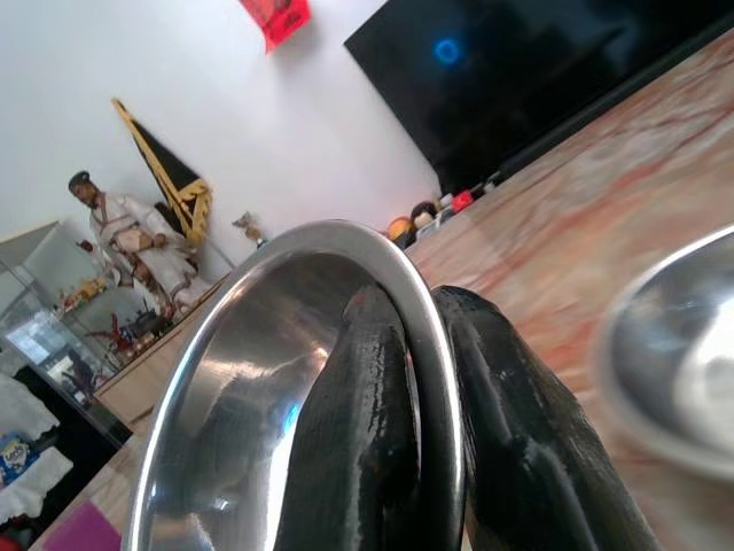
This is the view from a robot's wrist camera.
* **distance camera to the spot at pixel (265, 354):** 6.1 inches
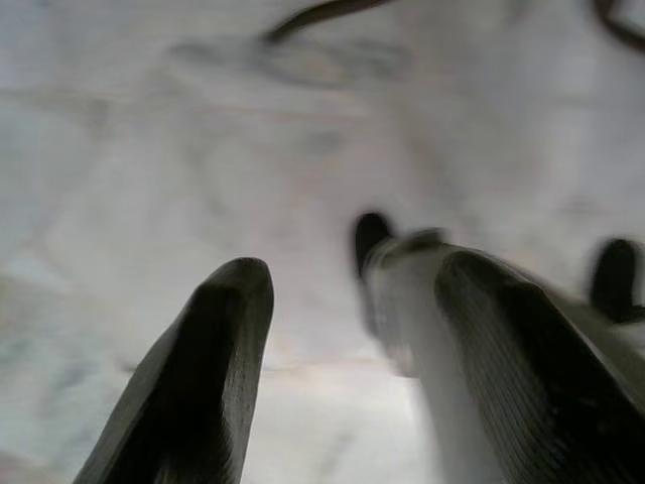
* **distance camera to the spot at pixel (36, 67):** 28.1 inches
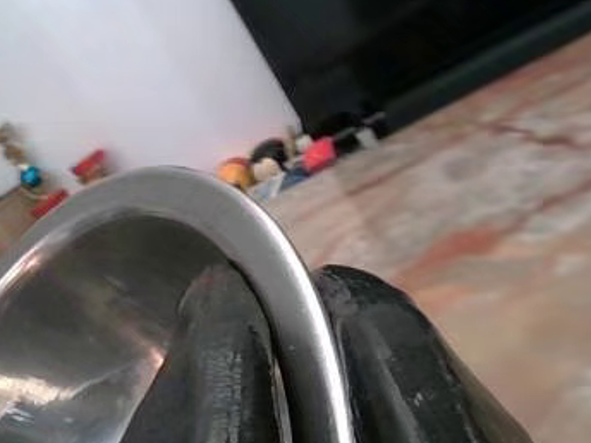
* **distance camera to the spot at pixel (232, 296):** 3.3 inches
